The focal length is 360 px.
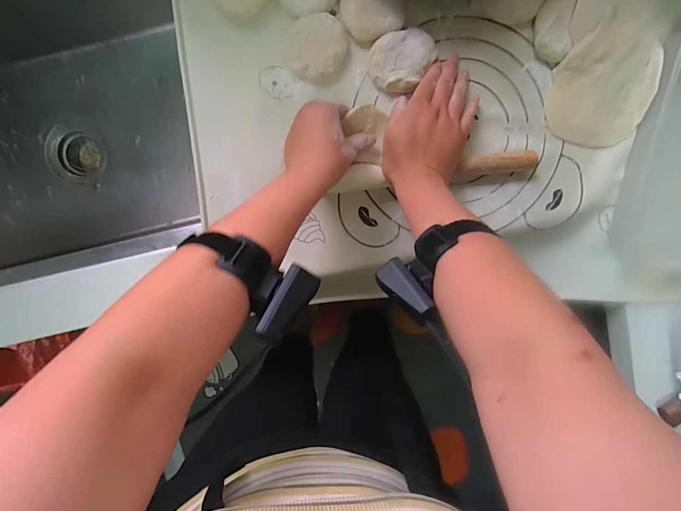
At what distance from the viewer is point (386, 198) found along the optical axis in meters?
0.490

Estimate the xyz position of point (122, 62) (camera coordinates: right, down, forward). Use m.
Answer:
(-0.378, -0.335, 0.623)

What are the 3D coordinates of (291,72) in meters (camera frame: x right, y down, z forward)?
(-0.062, -0.233, 0.457)

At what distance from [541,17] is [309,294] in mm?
449

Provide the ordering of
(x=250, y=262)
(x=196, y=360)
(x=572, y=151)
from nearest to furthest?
(x=196, y=360) < (x=250, y=262) < (x=572, y=151)

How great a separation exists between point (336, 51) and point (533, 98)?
266 millimetres

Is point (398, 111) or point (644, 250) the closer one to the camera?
point (398, 111)

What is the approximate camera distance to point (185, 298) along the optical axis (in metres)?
0.258

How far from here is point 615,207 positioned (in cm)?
49.1

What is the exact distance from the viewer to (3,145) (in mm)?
634

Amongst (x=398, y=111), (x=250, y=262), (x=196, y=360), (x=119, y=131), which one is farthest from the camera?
(x=119, y=131)

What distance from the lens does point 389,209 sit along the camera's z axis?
0.490m

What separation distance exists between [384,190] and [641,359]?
0.457 m

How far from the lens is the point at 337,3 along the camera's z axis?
1.461 feet

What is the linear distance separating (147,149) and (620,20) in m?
0.738

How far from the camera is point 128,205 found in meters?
0.668

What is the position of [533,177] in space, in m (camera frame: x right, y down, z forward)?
(0.264, -0.107, 0.491)

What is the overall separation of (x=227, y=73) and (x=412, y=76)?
23.5cm

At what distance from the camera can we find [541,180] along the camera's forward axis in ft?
1.608

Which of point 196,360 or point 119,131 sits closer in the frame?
point 196,360

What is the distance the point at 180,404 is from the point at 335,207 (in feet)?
1.008

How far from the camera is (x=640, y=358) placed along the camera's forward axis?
0.530 metres
